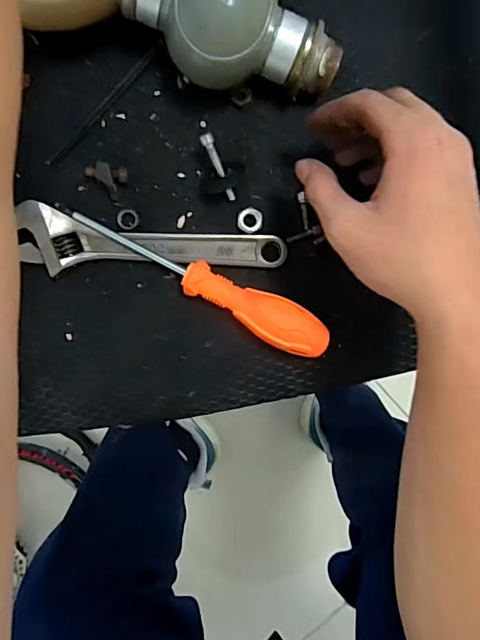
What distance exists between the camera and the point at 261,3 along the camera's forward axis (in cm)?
27.7

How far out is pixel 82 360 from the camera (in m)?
0.341

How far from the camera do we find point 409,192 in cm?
22.5

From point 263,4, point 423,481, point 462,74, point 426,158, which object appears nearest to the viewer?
point 426,158

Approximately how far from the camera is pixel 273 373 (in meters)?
0.344

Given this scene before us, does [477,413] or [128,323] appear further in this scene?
[128,323]

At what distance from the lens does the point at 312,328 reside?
317mm

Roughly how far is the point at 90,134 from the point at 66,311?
125mm

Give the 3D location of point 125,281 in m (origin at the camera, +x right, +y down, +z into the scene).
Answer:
(-0.081, -0.027, 0.333)

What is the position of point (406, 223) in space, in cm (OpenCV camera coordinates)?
(8.0, -4.7, 22.7)

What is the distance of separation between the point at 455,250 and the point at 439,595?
17.8 cm

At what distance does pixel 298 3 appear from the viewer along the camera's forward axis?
313 millimetres

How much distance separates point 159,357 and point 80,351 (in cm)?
5.7

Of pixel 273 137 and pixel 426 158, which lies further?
pixel 273 137

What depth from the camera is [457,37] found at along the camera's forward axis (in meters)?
0.310

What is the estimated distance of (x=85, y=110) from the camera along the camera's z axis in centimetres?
32.3

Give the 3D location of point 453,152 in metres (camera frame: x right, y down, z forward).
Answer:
(0.102, -0.080, 0.224)

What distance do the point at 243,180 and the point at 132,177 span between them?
7.7 cm

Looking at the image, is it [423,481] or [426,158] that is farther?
[423,481]

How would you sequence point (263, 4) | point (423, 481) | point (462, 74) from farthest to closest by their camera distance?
point (462, 74) > point (263, 4) > point (423, 481)

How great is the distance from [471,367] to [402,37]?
0.226 metres

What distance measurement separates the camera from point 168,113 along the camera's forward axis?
32.4 cm

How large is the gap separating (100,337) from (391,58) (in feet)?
0.905
